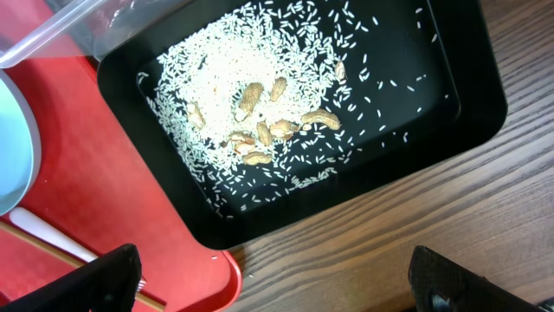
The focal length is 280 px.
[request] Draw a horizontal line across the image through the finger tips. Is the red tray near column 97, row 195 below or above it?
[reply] above
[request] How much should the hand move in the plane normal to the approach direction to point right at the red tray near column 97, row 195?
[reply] 7.2 inches left, then 3.4 inches down
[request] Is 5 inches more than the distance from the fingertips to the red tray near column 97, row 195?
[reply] nope
